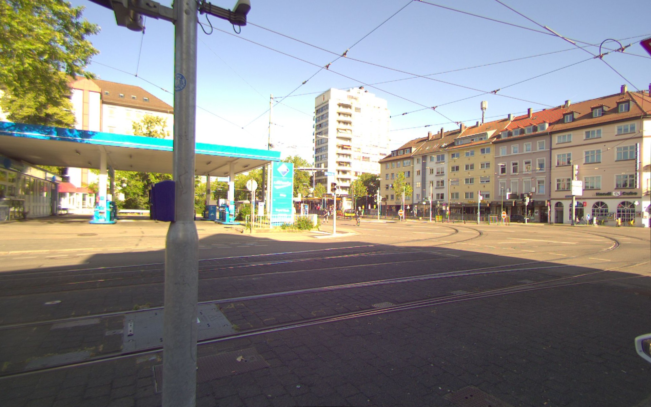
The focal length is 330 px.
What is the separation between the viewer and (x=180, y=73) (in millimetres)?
1610

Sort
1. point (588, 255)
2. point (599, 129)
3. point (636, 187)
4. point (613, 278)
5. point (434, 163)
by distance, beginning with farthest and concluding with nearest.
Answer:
point (434, 163) > point (599, 129) > point (636, 187) > point (588, 255) > point (613, 278)

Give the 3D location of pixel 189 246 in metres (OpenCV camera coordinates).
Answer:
(-4.99, 1.38, 11.99)

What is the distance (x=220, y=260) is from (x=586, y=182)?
2349 inches

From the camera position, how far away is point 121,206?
156 ft

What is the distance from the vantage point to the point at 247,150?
2306 centimetres

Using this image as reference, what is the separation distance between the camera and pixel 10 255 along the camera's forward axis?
30.8 ft

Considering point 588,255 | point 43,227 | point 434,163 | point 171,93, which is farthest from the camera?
point 434,163

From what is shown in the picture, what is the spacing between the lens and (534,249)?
11529mm

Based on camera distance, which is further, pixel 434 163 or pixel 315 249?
pixel 434 163

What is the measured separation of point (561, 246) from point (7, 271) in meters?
16.3

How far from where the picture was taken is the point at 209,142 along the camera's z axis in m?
21.8

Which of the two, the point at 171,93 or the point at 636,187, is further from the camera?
the point at 636,187

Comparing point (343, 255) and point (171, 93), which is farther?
point (343, 255)

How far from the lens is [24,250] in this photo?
36.2 ft

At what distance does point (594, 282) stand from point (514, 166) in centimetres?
6080

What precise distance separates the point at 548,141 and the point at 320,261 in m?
60.3

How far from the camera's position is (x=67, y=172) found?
51273 millimetres

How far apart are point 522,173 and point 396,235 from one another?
173 feet

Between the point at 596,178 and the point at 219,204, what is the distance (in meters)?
53.2

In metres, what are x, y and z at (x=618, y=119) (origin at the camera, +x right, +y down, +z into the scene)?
(41.00, -11.73, 47.06)

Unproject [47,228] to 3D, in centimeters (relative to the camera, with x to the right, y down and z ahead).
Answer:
(-1303, 101, 1552)

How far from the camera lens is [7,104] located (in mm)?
41751
